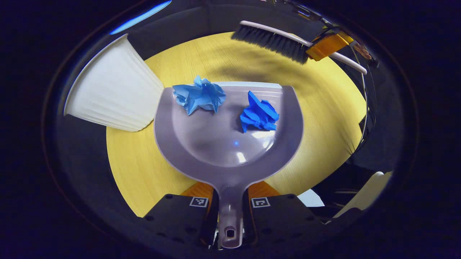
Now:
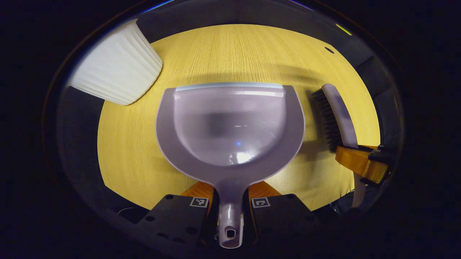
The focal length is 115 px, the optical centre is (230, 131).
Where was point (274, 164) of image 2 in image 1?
on the gripper
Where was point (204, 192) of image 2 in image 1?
on the gripper
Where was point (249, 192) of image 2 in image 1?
on the gripper
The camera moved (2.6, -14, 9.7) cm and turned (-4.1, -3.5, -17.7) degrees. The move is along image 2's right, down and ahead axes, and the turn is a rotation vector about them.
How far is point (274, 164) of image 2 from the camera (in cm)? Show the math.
In image 1: it moves with the camera, so can't triangulate
Depth by eye ≈ 12.3 cm
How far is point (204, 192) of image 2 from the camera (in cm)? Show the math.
In image 1: it moves with the camera, so can't triangulate
Depth by eye ≈ 9.4 cm
